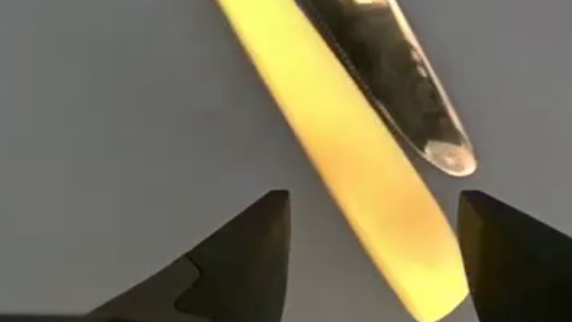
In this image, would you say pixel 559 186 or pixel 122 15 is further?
pixel 559 186

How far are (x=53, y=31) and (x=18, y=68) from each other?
0.011 meters

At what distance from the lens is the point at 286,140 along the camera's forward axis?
126 millimetres

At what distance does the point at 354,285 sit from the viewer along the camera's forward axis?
5.55 inches

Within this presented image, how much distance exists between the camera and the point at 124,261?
0.429 feet

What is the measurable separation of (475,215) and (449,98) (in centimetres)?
4.2

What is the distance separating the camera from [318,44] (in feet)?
0.366

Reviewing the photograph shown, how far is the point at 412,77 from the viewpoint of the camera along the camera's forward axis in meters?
0.121

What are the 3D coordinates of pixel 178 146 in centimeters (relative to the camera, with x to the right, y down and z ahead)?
(-2.5, -0.4, 12.3)

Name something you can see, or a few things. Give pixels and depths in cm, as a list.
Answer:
- silvery utensil (353,26): 11.5 cm
- pale yellow utensil (321,132): 11.4 cm

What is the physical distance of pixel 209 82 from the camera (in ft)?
0.390

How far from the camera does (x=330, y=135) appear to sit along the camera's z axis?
0.115 m

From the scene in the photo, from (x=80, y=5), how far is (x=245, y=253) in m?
0.069

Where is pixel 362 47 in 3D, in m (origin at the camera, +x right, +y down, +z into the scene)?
(0.018, -0.026, 0.117)

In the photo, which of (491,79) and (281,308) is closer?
(281,308)

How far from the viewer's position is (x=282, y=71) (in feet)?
0.364

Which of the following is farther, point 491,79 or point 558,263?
point 491,79

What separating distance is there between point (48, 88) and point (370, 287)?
0.307ft
